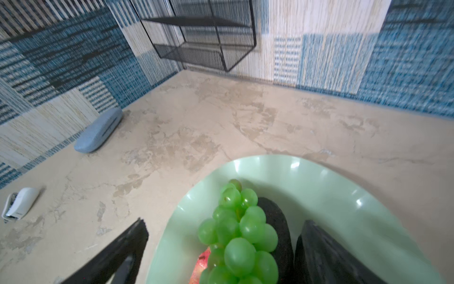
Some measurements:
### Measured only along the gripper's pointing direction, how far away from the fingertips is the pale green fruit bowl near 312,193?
roughly 8 centimetres

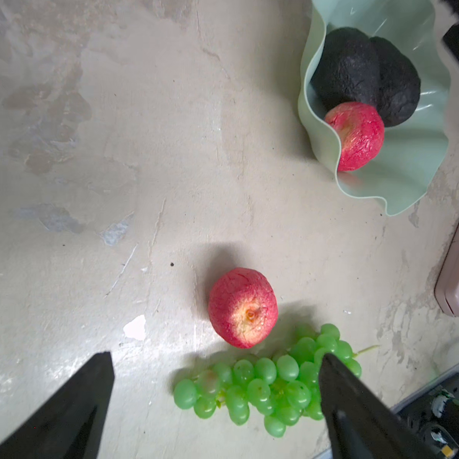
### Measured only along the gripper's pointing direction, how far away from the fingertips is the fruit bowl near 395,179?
roughly 22 centimetres

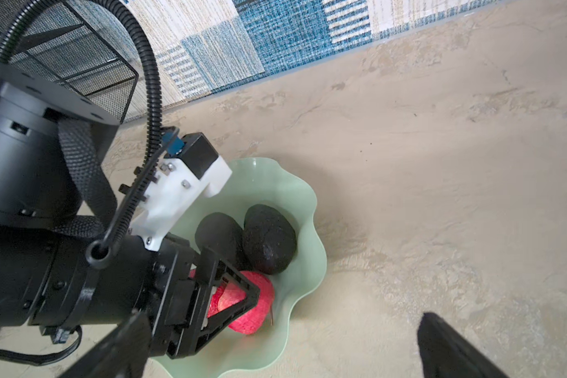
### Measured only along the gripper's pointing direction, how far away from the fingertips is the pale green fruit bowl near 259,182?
roughly 25 centimetres

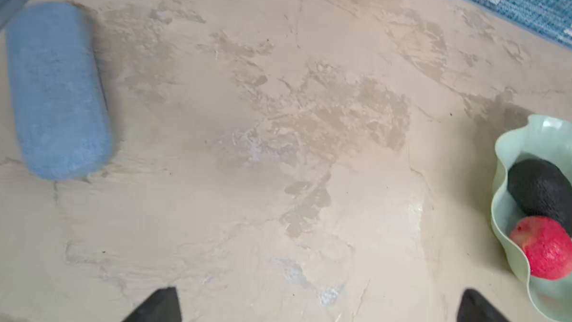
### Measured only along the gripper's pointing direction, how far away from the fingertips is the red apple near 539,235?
roughly 18 centimetres

